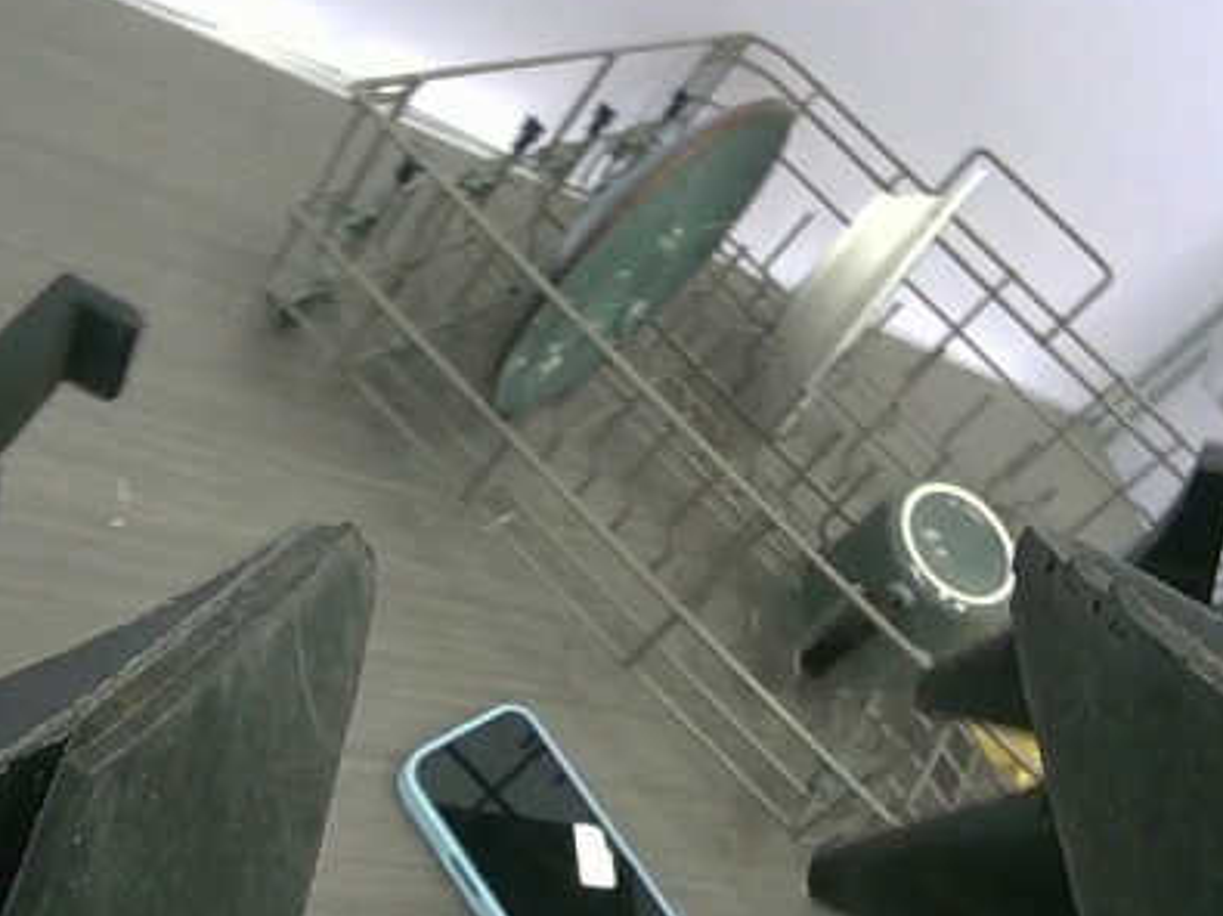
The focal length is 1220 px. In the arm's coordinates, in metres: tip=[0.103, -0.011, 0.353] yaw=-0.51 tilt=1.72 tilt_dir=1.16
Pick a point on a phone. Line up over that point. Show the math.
Phone: pixel (530, 849)
Spot straight below the gripper: below the image
Error right in the image ≈ 0.141 m
Error up in the image ≈ 0.166 m
Image right, in the arm's axes = (cos(yaw), sin(yaw)) = (cos(-0.51), sin(-0.51)) = (0.873, -0.488)
Image up, in the arm's axes = (-sin(yaw), cos(yaw)) = (0.488, 0.873)
Move = error right × image right + error up × image up = 0.141 × (0.873, -0.488) + 0.166 × (0.488, 0.873) = (0.204, 0.076) m
Target = tip + move = (0.103, -0.011) + (0.204, 0.076) = (0.307, 0.065) m
Length of the move = √(0.204² + 0.076²) = 0.218 m
Already lined up (within 0.02 m)? 0.218 ≥ 0.02, so no
